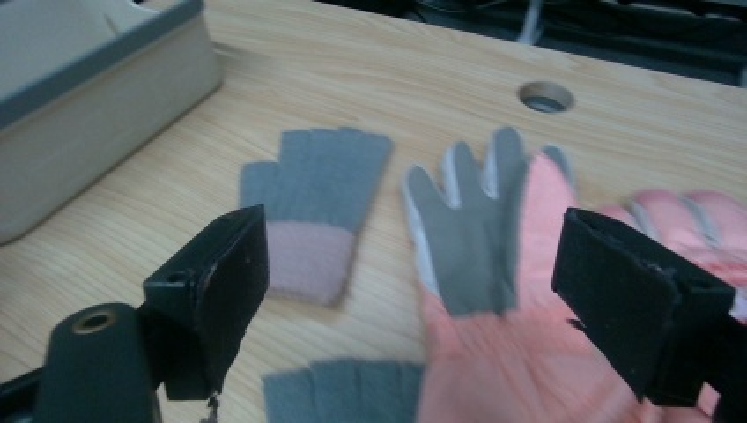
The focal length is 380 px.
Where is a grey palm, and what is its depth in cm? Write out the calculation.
Location: (473, 230)
Edges: (409, 226), (518, 219)
Apparent span = √((518 − 409)² + (226 − 219)²) = 109 px
Physical span ≈ 6.3 cm
Distance = focal length × physical span / apparent span = 380 × 6.3 / 109 = 22.0 cm
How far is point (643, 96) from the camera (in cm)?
34.5
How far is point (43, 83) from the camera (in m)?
0.248
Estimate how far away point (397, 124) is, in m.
0.338
